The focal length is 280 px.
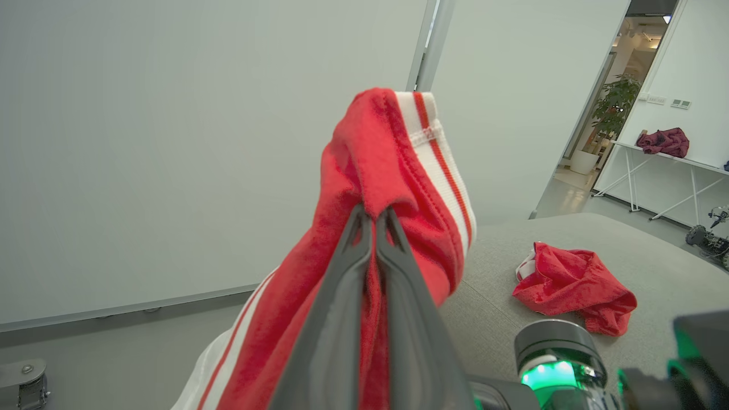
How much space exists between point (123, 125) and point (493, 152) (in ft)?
3.52

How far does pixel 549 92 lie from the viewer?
108.0 cm

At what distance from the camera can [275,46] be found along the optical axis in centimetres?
52.0

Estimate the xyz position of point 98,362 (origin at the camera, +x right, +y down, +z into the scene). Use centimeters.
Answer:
(-54.1, 33.7, 52.0)

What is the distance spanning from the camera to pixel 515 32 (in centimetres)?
84.3

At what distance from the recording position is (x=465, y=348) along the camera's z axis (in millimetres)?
461

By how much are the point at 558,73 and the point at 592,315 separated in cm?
101.2

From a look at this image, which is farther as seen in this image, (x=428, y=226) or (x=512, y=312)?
(x=512, y=312)

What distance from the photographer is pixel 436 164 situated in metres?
0.10

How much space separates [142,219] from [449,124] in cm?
80.9

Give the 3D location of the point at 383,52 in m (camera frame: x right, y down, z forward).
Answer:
(0.039, -0.333, 0.647)

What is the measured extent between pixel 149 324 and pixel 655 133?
4248 millimetres

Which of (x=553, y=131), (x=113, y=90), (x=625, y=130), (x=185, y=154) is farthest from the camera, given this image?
(x=625, y=130)

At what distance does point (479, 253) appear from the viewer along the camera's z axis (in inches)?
22.37

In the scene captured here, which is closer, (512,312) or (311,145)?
(512,312)

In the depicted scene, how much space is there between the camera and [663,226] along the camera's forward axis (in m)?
2.90

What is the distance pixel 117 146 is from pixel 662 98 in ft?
14.62

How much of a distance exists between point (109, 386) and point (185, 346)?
0.470ft

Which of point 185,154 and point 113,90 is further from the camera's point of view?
point 185,154

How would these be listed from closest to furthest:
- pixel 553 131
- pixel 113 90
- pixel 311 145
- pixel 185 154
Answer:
pixel 113 90, pixel 185 154, pixel 311 145, pixel 553 131

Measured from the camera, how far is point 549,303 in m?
0.41

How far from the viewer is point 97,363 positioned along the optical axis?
51.8 centimetres

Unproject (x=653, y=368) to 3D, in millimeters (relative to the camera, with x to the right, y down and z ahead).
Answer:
(392, 239, 355)
